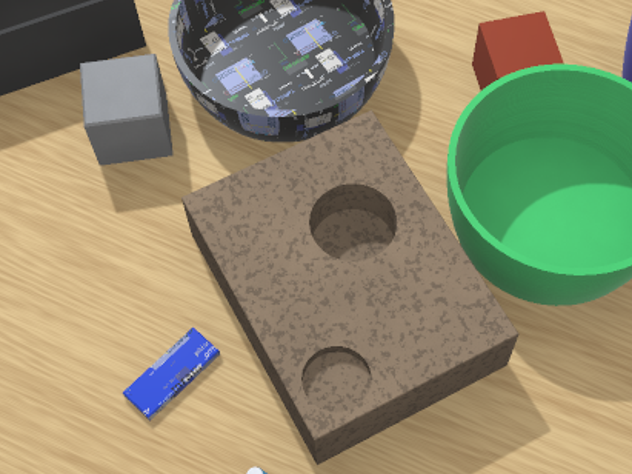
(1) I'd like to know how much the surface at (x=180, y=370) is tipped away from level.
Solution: Roughly 0 deg
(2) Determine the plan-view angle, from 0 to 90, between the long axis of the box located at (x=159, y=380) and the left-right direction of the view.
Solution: Roughly 46 deg
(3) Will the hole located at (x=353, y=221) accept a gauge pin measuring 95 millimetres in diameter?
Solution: No
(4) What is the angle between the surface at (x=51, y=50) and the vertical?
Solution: Roughly 0 deg
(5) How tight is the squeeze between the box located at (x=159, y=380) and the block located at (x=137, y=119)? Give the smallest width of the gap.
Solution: Roughly 116 millimetres
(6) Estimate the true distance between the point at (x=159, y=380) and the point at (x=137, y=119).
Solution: Roughly 150 millimetres
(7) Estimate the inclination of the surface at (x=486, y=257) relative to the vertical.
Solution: Roughly 7 deg
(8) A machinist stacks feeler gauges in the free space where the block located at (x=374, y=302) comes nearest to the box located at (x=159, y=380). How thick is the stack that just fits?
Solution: Roughly 18 millimetres
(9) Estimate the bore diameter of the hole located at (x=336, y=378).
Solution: Roughly 36 millimetres
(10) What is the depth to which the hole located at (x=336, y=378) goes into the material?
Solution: Roughly 8 millimetres
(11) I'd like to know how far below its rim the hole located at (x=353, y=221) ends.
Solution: Roughly 29 millimetres
